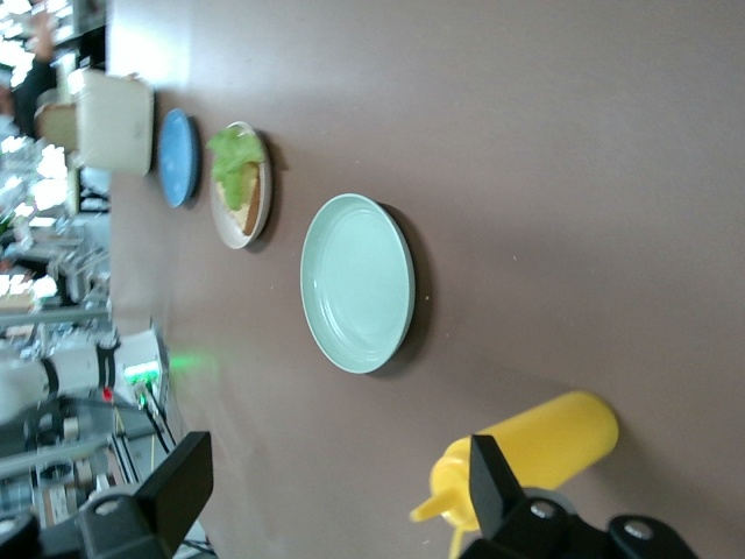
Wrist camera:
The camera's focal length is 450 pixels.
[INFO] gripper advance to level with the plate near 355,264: 37 cm.
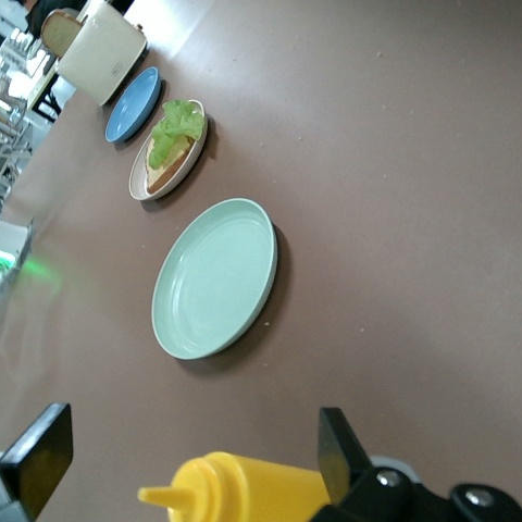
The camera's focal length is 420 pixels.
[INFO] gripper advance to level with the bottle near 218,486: 3 cm.
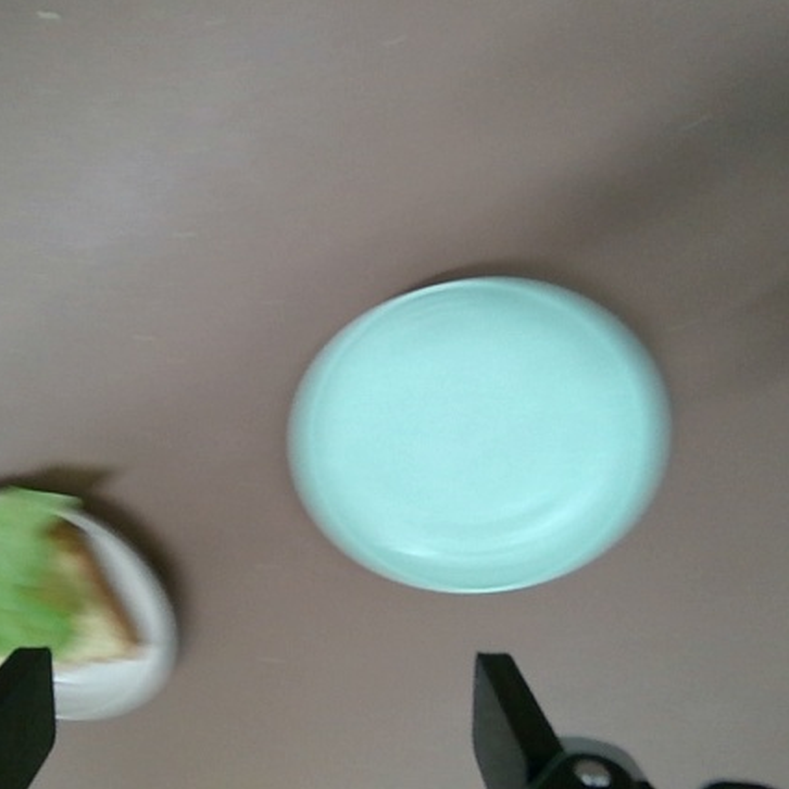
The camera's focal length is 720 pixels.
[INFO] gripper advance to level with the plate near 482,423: 26 cm.
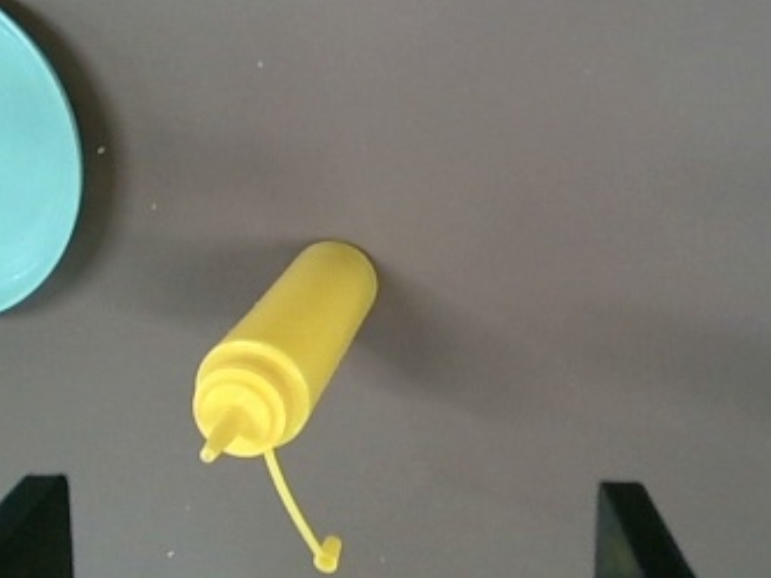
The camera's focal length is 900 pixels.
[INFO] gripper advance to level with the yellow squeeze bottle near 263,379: 18 cm.
